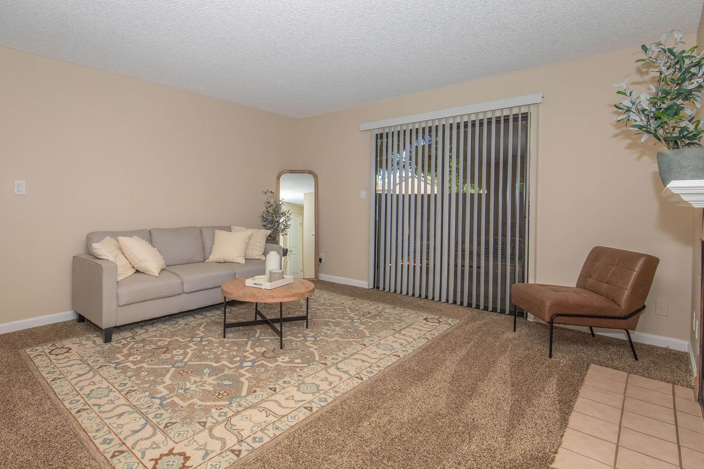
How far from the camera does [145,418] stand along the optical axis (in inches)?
80.2

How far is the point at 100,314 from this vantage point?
3182mm

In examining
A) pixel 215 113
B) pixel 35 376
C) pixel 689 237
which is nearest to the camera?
pixel 35 376

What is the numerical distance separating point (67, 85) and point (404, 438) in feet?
14.8

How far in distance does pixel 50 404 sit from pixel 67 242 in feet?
7.26

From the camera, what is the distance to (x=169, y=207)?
462 centimetres

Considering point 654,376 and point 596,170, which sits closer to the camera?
point 654,376

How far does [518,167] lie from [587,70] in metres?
1.07

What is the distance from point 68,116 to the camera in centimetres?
376

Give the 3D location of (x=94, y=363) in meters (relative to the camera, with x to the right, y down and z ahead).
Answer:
(-1.95, 0.98, 2.75)

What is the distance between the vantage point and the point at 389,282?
17.0 ft

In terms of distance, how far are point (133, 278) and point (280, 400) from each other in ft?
6.96

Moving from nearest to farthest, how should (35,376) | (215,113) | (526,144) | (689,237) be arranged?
(35,376)
(689,237)
(526,144)
(215,113)

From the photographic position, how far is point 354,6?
2686mm

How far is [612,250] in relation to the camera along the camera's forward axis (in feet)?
10.5

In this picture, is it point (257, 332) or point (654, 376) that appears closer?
point (654, 376)

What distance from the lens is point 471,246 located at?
4325 mm

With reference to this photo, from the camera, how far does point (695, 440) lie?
1.92 metres

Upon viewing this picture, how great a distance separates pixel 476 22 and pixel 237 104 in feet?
11.8

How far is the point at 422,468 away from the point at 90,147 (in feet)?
14.3

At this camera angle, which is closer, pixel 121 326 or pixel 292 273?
pixel 121 326

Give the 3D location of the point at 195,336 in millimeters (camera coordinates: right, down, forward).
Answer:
(-1425, 929, 3312)

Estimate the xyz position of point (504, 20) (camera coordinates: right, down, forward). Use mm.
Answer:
(1200, -1689, 2872)
